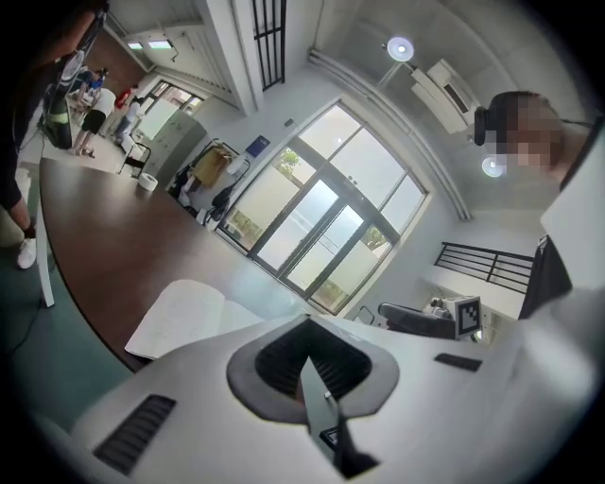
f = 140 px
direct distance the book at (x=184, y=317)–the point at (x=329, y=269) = 3.08m
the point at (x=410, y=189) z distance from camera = 3.22m
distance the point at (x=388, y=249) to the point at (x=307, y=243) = 2.05m
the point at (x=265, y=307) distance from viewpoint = 0.60m
